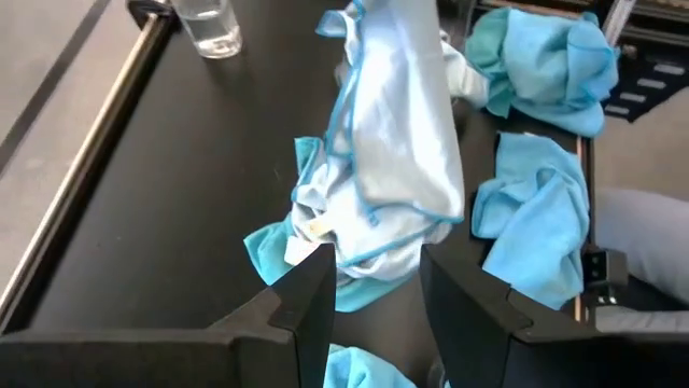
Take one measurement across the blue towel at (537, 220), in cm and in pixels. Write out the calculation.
Physical size ≈ 14.7 cm
Edges: (473, 214), (587, 226)
Size in pixels = √((587 - 473)² + (226 - 214)²) = 115 px
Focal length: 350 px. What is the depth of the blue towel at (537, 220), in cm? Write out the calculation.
Distance from the camera = focal length · physical size / size in pixels = 350 · 14.7 / 115 = 44.7 cm
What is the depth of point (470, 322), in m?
0.07
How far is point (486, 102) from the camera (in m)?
0.50
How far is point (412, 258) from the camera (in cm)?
41.8
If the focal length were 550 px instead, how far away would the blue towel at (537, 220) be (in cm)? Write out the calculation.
Distance from the camera = focal length · physical size / size in pixels = 550 · 14.7 / 115 = 70.3 cm
